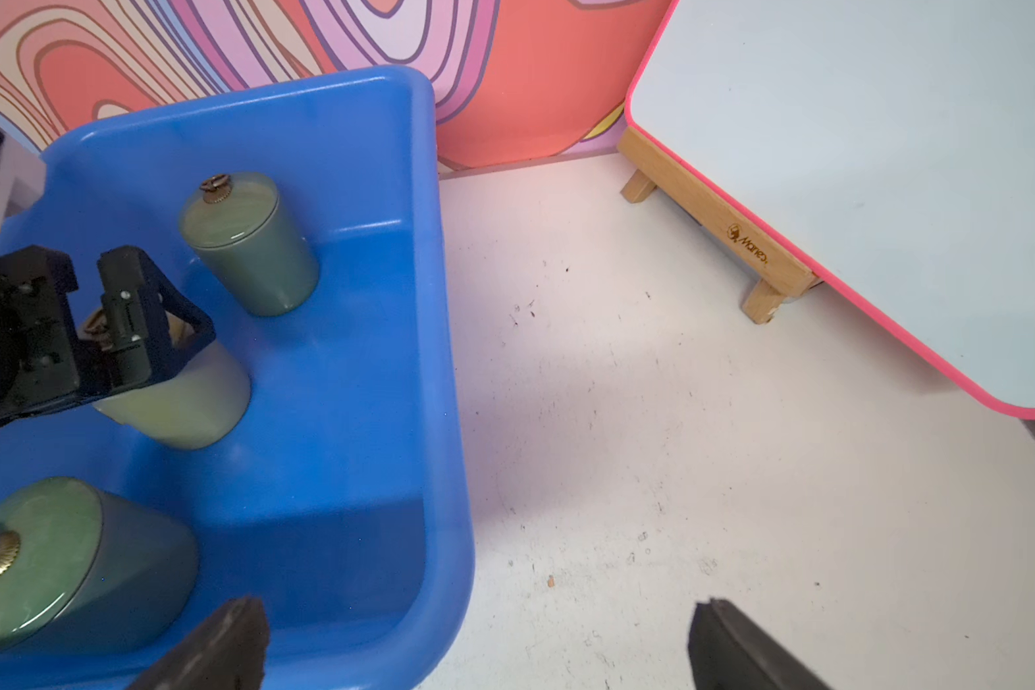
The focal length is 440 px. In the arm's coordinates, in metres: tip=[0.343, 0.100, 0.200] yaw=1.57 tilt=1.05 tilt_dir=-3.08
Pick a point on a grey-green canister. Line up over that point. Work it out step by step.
Grey-green canister: pixel (251, 246)
Spot straight below the gripper: (520, 665)
Error right in the picture ≈ -0.199 m
Error up in the picture ≈ 0.257 m
Picture right, in the arm's axes = (cos(yaw), sin(yaw)) = (cos(1.57), sin(1.57)) = (0.001, 1.000)
Picture up, in the arm's axes = (-sin(yaw), cos(yaw)) = (-1.000, 0.001)
Move = error right × picture right + error up × picture up = -0.199 × (0.001, 1.000) + 0.257 × (-1.000, 0.001) = (-0.257, -0.199) m
Target = tip + move = (0.343, 0.100) + (-0.257, -0.199) = (0.086, -0.099) m
Length of the move = √((-0.257)² + (-0.199)²) = 0.325 m
Lined up to begin with (within 0.02 m)? 0.325 ≥ 0.02, so no
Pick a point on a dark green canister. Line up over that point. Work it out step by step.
Dark green canister: pixel (53, 568)
Spot straight below the gripper: (520, 665)
Error right in the picture ≈ -0.225 m
Error up in the picture ≈ 0.033 m
Picture right, in the arm's axes = (cos(yaw), sin(yaw)) = (cos(1.57), sin(1.57)) = (0.001, 1.000)
Picture up, in the arm's axes = (-sin(yaw), cos(yaw)) = (-1.000, 0.001)
Move = error right × picture right + error up × picture up = -0.225 × (0.001, 1.000) + 0.033 × (-1.000, 0.001) = (-0.033, -0.225) m
Target = tip + move = (0.343, 0.100) + (-0.033, -0.225) = (0.310, -0.125) m
Length of the move = √((-0.033)² + (-0.225)²) = 0.227 m
Lined up to begin with (within 0.02 m)? 0.227 ≥ 0.02, so no
